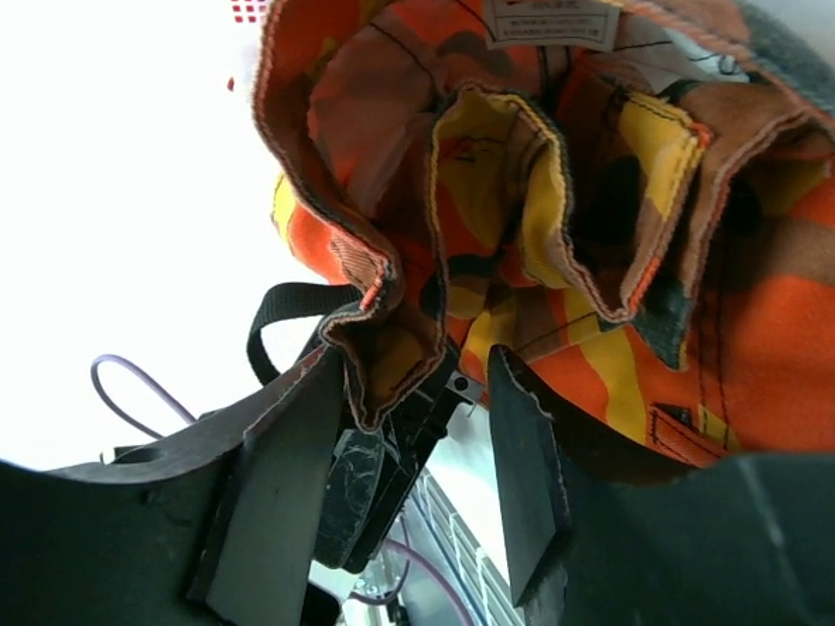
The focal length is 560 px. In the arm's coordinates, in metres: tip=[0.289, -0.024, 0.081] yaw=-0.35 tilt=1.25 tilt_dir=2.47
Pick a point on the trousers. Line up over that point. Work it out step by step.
Trousers: at (777, 315)
Going straight down, the gripper lands at: (618, 313)
Error right in the picture ≈ 0.049 m
Error up in the picture ≈ 0.034 m
Picture right, in the arm's axes = (cos(yaw), sin(yaw)) = (cos(-0.35), sin(-0.35)) = (0.939, -0.343)
Picture up, in the arm's axes = (-sin(yaw), cos(yaw)) = (0.343, 0.939)
Move = error right * picture right + error up * picture up = 0.049 * (0.939, -0.343) + 0.034 * (0.343, 0.939) = (0.058, 0.015) m
New position = tip + move = (0.289, -0.024) + (0.058, 0.015) = (0.347, -0.009) m
Length of the move = sqrt(0.058^2 + 0.015^2) = 0.060 m
Lined up before the move (within 0.02 m)? 0.060 >= 0.02, so no
